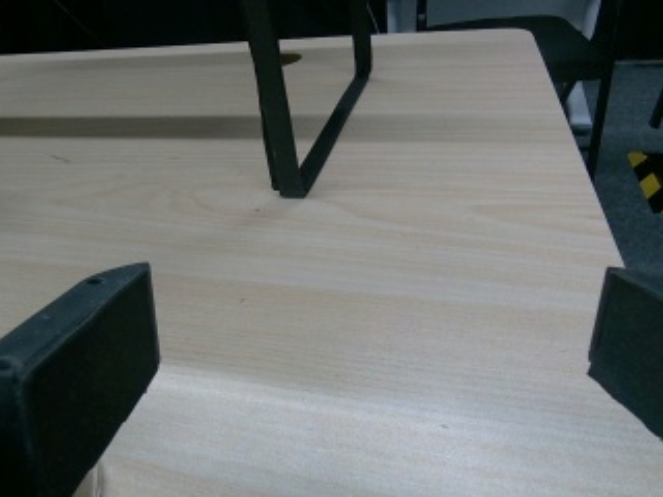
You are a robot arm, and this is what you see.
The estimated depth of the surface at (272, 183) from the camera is 0.246 m.
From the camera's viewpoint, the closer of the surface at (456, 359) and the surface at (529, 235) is the surface at (456, 359).
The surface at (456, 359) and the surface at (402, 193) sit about 0.108 m from each other.
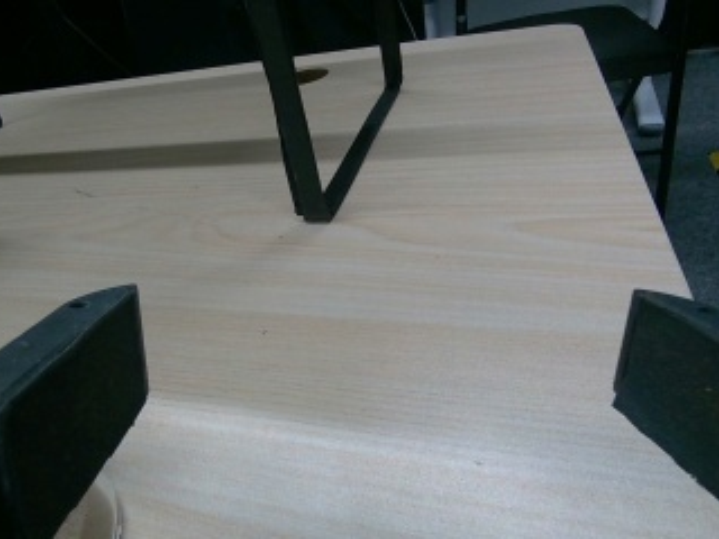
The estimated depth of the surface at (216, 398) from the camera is 0.167 m.
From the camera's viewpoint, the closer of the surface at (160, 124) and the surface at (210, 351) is the surface at (210, 351).
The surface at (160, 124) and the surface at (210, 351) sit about 0.315 m from each other.
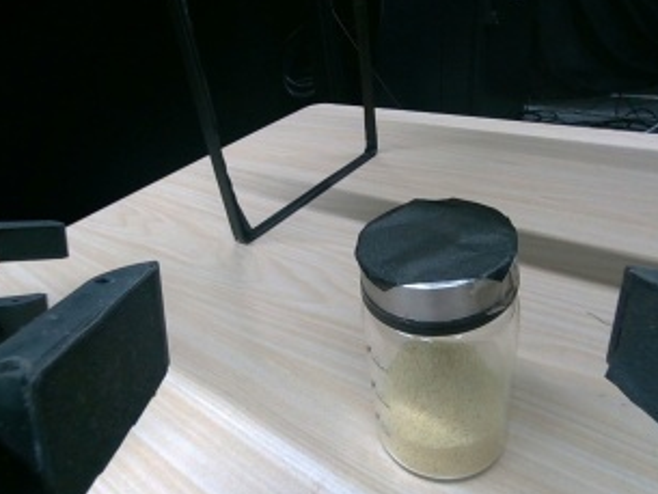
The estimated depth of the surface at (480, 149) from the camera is 0.478 m.
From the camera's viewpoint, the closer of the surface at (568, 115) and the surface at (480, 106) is the surface at (480, 106).
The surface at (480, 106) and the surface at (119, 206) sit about 1.546 m from each other.
